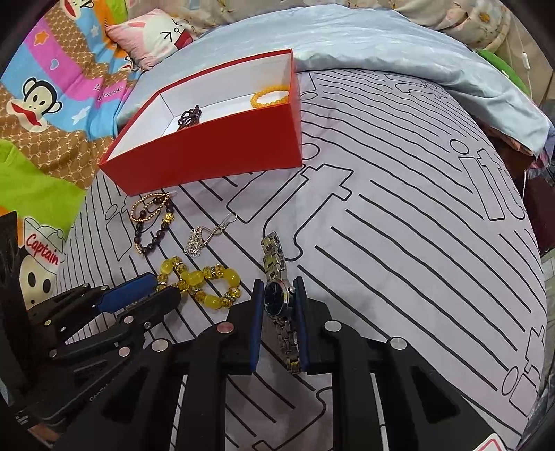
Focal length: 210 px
the metal-link watch seen at 275,298 / the surface at 189,85 distance:
33.7 cm.
the surface at 360,160 camera range:
17.7 cm.
3D dist the surface at 411,331 to the surface at 352,302:
4.7 cm.
depth excess of the surface at 189,85 over the surface at 352,302:
12.9 cm.
the metal-link watch seen at 275,298 depth (from camera):
11.0 cm.
